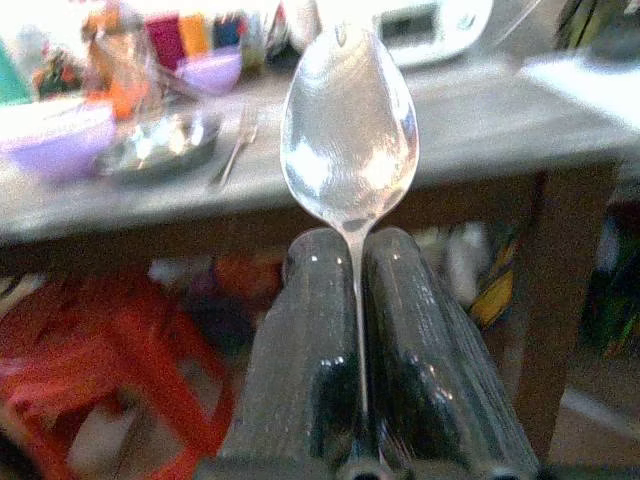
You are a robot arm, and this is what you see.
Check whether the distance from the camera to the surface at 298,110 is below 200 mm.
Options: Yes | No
Yes
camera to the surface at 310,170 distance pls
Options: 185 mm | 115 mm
115 mm
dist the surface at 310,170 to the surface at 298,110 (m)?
0.019 m.
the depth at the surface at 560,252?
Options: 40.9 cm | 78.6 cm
40.9 cm
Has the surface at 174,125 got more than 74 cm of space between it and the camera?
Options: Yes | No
No
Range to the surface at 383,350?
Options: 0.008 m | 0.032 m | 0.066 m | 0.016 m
0.066 m
